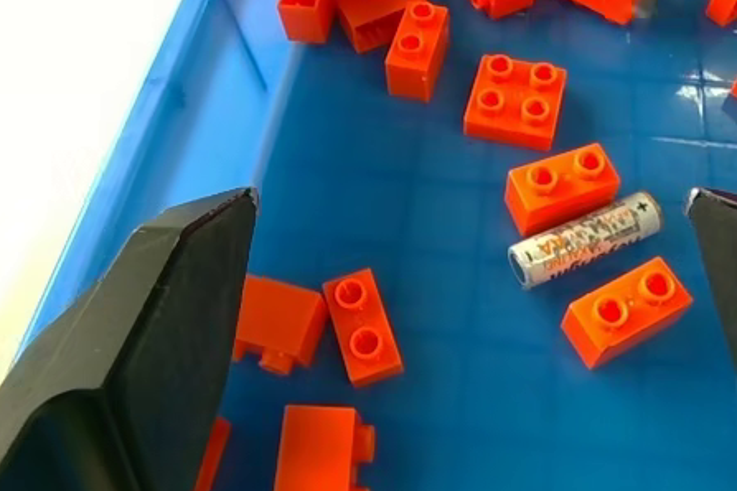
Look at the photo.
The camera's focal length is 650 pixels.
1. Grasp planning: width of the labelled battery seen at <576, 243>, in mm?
12 mm
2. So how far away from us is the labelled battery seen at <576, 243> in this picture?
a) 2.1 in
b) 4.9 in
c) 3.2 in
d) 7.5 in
d
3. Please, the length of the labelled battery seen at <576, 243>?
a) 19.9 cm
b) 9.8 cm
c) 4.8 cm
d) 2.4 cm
c
